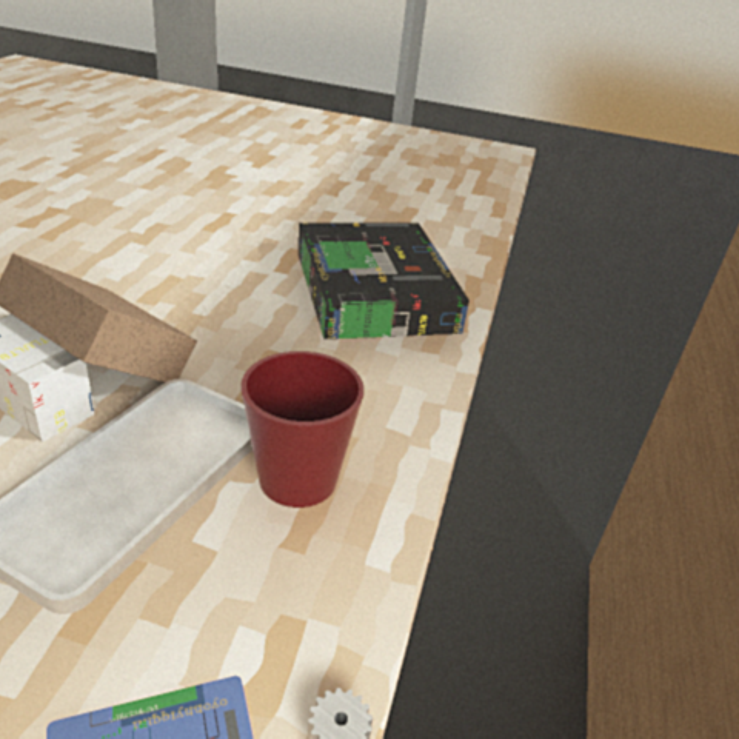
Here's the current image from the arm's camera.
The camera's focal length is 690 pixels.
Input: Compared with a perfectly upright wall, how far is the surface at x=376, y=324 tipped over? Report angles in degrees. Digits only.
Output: 0
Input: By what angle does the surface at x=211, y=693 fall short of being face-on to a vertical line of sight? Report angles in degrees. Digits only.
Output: 0
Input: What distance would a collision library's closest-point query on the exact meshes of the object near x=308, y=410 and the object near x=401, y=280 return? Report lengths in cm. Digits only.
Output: 13
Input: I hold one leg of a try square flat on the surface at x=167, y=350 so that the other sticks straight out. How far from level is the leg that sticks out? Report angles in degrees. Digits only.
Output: 0
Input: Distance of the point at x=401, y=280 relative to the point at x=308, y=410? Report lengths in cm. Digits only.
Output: 20
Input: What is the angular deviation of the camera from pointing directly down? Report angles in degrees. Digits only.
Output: 55
